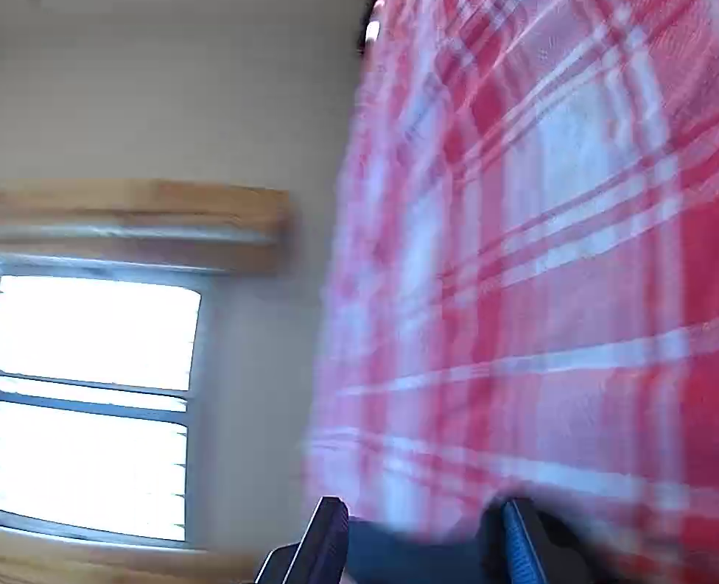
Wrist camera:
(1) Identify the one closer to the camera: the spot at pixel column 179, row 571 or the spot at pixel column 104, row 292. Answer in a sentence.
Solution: The spot at pixel column 179, row 571 is in front.
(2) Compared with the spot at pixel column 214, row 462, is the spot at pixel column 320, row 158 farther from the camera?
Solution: Yes
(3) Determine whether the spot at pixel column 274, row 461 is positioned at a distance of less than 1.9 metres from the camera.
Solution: Yes
